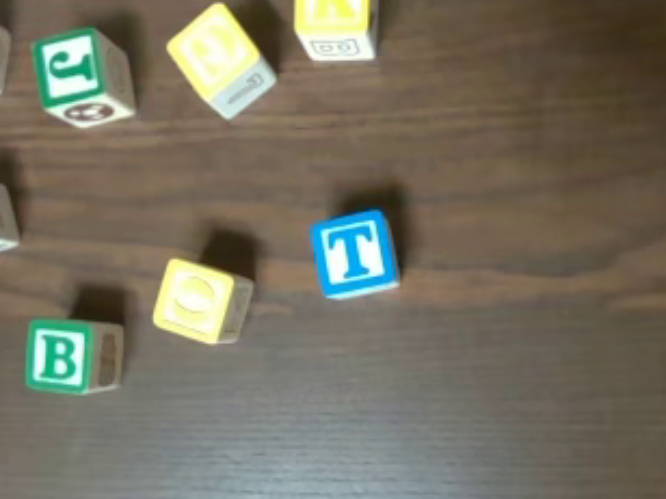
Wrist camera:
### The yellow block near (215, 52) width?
Roughly 3.0 centimetres

